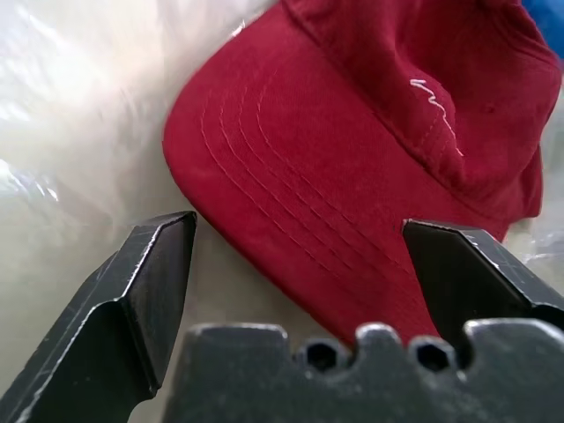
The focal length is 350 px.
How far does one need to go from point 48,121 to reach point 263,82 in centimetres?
6.6

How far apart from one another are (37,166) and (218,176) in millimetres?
50

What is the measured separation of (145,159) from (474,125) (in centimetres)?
14.7

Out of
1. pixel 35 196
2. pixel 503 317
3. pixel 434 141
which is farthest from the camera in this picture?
pixel 434 141

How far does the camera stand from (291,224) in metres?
0.105

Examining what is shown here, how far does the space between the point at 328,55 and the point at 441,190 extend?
6.7cm

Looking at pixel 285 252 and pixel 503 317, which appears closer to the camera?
pixel 503 317

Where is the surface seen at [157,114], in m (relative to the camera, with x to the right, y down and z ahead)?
(-0.040, -0.033, 0.117)

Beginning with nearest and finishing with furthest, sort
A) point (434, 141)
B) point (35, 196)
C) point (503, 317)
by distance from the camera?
point (503, 317)
point (35, 196)
point (434, 141)

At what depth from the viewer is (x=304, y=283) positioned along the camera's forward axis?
0.101 meters

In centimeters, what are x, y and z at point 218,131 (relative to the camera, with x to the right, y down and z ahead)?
(-1.8, -2.4, 10.5)

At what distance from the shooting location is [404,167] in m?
0.130

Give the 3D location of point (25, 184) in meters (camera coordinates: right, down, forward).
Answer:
(-0.068, -0.007, 0.093)

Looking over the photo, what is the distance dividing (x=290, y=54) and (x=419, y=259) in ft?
0.276

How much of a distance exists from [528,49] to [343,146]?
0.127 metres

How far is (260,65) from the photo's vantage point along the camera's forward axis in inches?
4.73

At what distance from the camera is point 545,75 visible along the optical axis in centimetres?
17.1

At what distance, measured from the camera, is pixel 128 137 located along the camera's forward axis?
4.31 inches

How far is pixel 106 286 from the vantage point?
61 millimetres

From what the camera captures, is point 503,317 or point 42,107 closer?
point 503,317

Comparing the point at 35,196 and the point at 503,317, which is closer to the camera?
the point at 503,317

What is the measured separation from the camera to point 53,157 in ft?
0.319

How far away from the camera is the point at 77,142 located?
101mm
